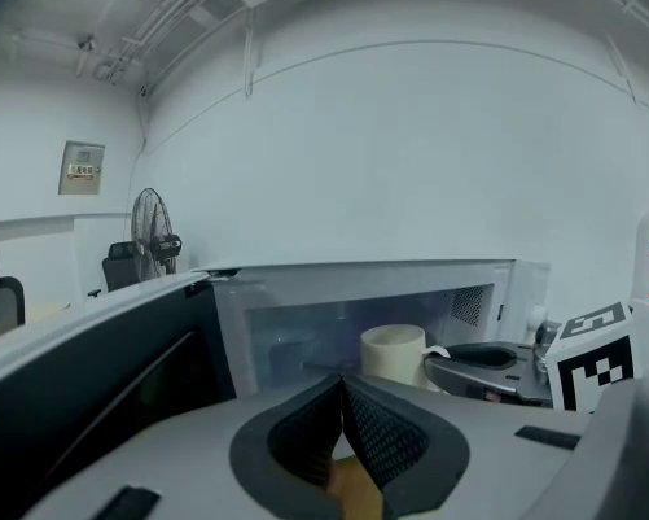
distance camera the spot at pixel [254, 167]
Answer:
About 107.4cm from the camera.
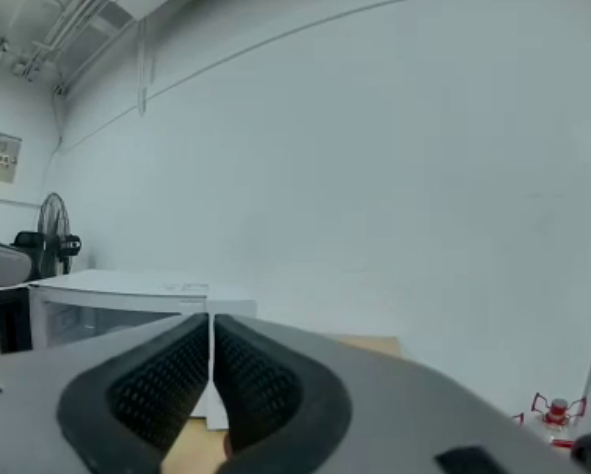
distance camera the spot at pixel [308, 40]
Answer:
About 94.6cm from the camera.
